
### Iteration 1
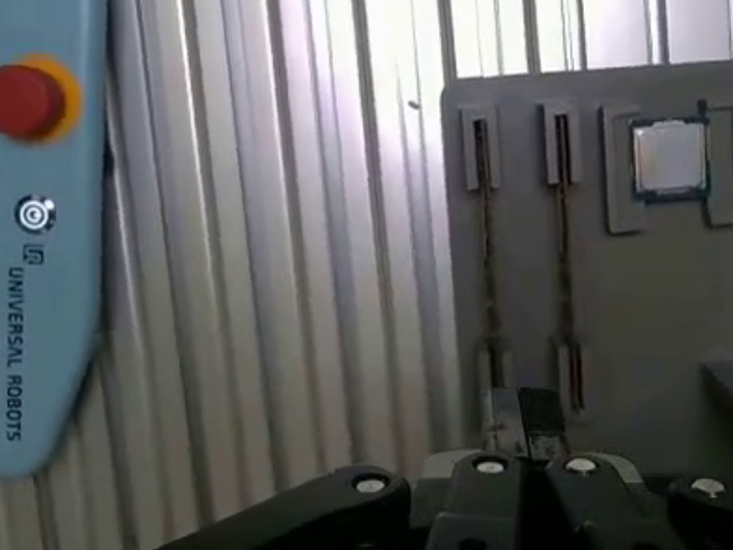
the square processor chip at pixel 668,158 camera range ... 0.33 m

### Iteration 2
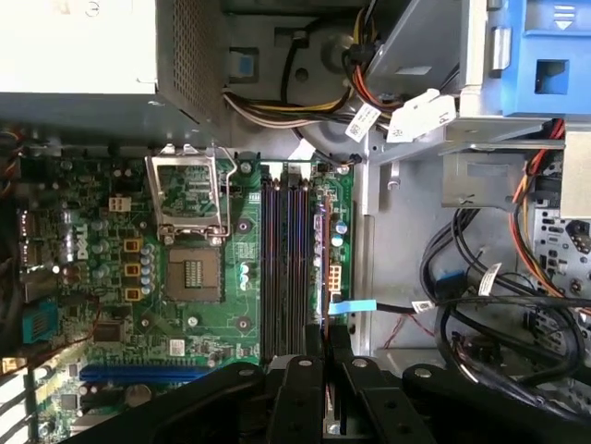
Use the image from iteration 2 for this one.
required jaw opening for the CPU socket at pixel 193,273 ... 0.04 m
